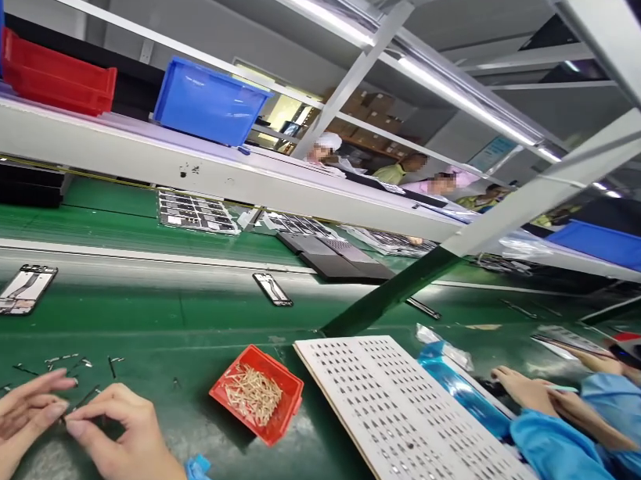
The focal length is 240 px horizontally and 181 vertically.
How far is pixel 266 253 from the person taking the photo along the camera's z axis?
107.9 cm

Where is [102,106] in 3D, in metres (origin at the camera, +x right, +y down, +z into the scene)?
(-0.237, -0.212, 0.206)

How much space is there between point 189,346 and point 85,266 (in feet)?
1.24

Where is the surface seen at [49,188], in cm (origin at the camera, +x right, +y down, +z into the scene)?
(-82.5, -22.2, 51.0)

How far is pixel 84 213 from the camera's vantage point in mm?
624

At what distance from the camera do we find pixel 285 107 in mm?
2889

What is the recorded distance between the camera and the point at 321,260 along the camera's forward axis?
1.24 metres

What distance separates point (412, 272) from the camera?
0.66 meters

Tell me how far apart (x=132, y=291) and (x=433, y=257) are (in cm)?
67.2

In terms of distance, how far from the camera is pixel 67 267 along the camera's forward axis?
16.66 inches

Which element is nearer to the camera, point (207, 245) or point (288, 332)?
point (288, 332)

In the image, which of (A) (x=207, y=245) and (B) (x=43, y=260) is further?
(A) (x=207, y=245)

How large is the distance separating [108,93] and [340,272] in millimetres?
1136

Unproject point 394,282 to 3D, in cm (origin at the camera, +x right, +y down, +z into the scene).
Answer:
(14.4, 12.2, 66.2)

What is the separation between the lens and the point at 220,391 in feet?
1.40

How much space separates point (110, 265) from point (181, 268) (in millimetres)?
207

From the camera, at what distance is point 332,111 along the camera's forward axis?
934 mm

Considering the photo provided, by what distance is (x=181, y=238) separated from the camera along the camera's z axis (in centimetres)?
78.1

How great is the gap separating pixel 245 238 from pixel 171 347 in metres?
0.76

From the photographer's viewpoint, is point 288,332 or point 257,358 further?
point 288,332

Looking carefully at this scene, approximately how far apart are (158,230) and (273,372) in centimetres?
65.6
